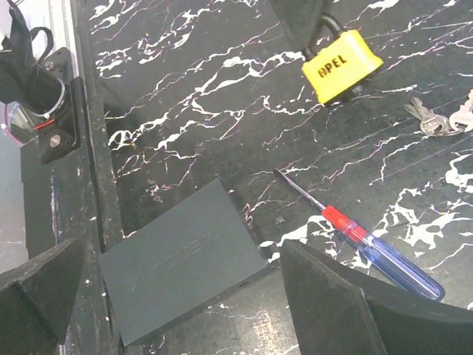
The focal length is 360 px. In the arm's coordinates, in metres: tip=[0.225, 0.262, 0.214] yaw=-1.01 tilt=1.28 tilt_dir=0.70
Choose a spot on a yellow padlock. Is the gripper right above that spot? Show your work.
Yellow padlock: at (336, 69)
Where the gripper would land: (272, 293)
Error right in the image ≈ 0.083 m
Error up in the image ≈ 0.150 m
Image right, in the arm's axes = (cos(yaw), sin(yaw)) = (cos(-1.01), sin(-1.01)) = (0.532, -0.847)
Image up, in the arm's axes = (-sin(yaw), cos(yaw)) = (0.847, 0.532)
Move = error right × image right + error up × image up = 0.083 × (0.532, -0.847) + 0.150 × (0.847, 0.532) = (0.171, 0.009) m
Goal = tip + move = (0.225, 0.262) + (0.171, 0.009) = (0.396, 0.271) m
Length of the move = √(0.171² + 0.009²) = 0.171 m
Lined up (within 0.02 m)? 0.171 ≥ 0.02, so no
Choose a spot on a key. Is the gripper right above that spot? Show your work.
Key: at (432, 122)
Where the gripper would land: (272, 293)
Error right in the image ≈ 0.150 m
Error up in the image ≈ 0.129 m
Image right, in the arm's axes = (cos(yaw), sin(yaw)) = (cos(-1.01), sin(-1.01)) = (0.532, -0.847)
Image up, in the arm's axes = (-sin(yaw), cos(yaw)) = (0.847, 0.532)
Move = error right × image right + error up × image up = 0.150 × (0.532, -0.847) + 0.129 × (0.847, 0.532) = (0.189, -0.058) m
Goal = tip + move = (0.225, 0.262) + (0.189, -0.058) = (0.414, 0.204) m
Length of the move = √(0.189² + (-0.058)²) = 0.198 m
Lined up (within 0.02 m)? 0.198 ≥ 0.02, so no
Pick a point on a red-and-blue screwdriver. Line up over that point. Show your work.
Red-and-blue screwdriver: at (396, 266)
Where the gripper would land: (272, 293)
Error right in the image ≈ 0.099 m
Error up in the image ≈ 0.011 m
Image right, in the arm's axes = (cos(yaw), sin(yaw)) = (cos(-1.01), sin(-1.01)) = (0.532, -0.847)
Image up, in the arm's axes = (-sin(yaw), cos(yaw)) = (0.847, 0.532)
Move = error right × image right + error up × image up = 0.099 × (0.532, -0.847) + 0.011 × (0.847, 0.532) = (0.062, -0.078) m
Goal = tip + move = (0.225, 0.262) + (0.062, -0.078) = (0.287, 0.184) m
Length of the move = √(0.062² + (-0.078)²) = 0.100 m
Lined up to begin with (within 0.02 m)? 0.100 ≥ 0.02, so no
